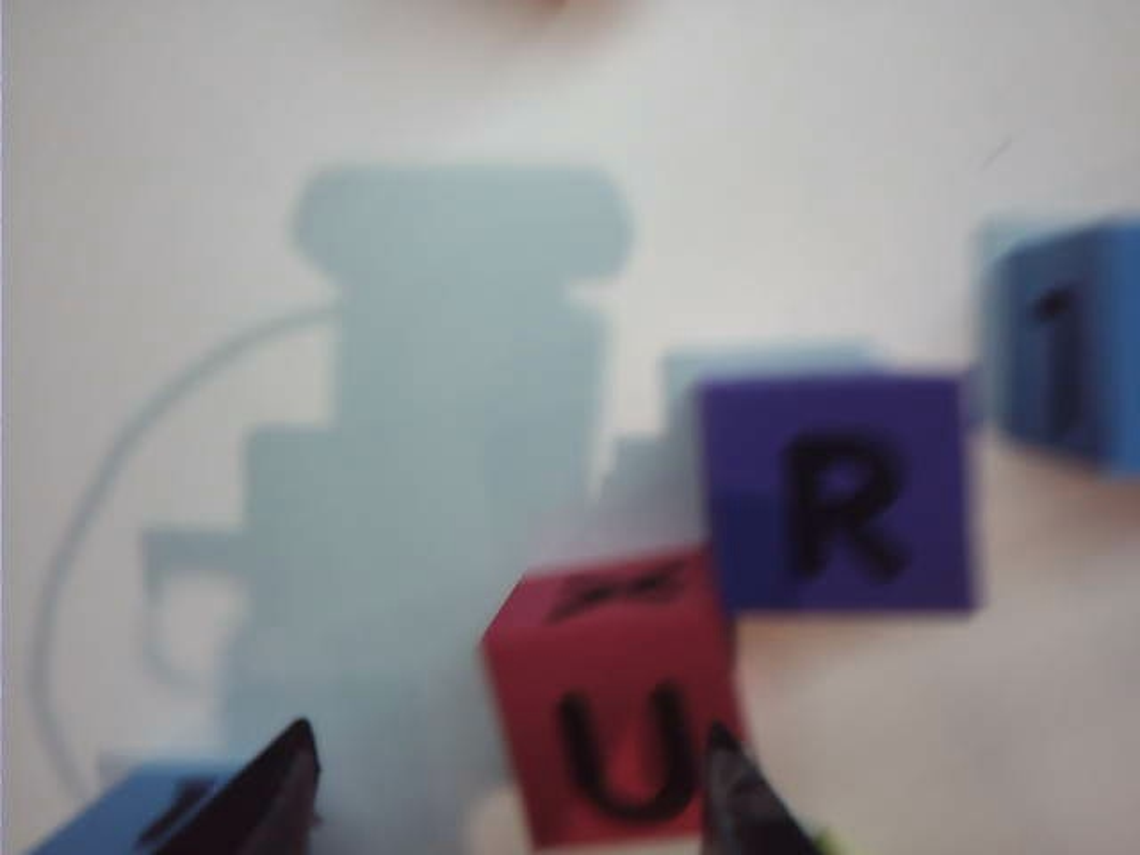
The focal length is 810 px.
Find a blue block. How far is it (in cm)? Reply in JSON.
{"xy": [1071, 285], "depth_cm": 16.5}
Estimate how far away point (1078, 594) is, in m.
0.204
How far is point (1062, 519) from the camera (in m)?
0.202
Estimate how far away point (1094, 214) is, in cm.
19.5
